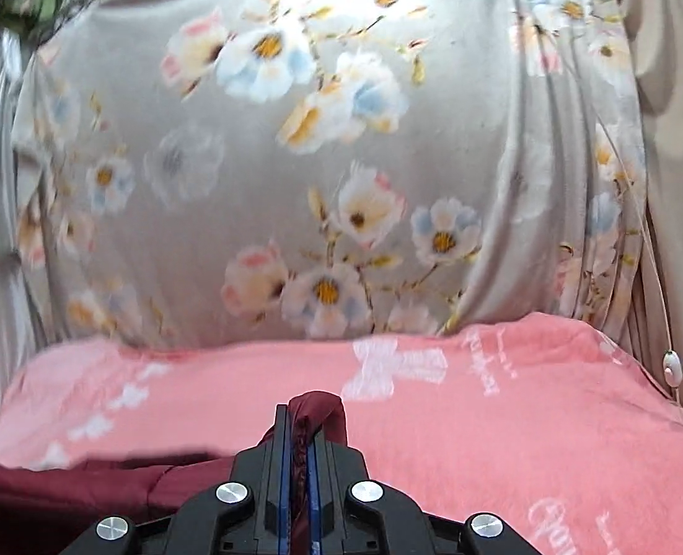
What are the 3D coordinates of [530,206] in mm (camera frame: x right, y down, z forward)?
(442, -174, 809)

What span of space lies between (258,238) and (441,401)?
1.771 feet

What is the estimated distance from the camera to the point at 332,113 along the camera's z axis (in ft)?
2.639

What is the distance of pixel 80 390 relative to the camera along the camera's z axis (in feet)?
2.576

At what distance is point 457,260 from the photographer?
89.4 cm

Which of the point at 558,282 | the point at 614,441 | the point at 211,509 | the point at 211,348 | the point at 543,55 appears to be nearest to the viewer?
the point at 211,509

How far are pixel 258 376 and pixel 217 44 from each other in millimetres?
788

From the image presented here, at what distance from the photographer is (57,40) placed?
2.406 feet

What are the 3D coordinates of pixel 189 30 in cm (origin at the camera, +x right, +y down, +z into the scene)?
(-33.8, -60.9, 73.5)

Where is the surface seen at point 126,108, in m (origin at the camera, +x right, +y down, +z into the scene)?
(-0.520, -0.445, 0.789)

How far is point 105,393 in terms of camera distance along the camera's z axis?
0.809m

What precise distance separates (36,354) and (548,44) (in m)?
1.646

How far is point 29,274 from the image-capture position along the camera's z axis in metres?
0.838

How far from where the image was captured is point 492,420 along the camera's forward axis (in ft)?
1.889

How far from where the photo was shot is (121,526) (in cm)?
5.5

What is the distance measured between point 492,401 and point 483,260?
35.7 cm

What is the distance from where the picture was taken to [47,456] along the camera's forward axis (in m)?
0.535

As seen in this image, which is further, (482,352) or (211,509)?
(482,352)

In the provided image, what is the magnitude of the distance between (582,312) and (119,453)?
108.7 cm

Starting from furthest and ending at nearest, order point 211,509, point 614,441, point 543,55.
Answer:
point 543,55
point 614,441
point 211,509

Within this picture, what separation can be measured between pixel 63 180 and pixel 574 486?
4.280 feet

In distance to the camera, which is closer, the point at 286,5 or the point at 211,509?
the point at 211,509
